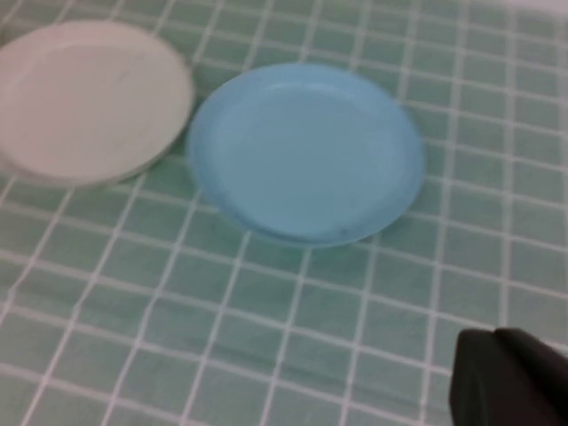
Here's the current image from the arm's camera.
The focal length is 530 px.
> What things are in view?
A white plate, a blue plate and part of a dark object at the edge are in view.
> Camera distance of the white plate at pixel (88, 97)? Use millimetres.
Approx. 469 millimetres
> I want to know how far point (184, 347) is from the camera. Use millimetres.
Approx. 367 millimetres
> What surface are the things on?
A green surface with pale grid lines
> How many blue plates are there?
There is one blue plate.
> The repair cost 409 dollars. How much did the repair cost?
409 dollars
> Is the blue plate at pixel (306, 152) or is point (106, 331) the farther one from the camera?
The blue plate at pixel (306, 152)
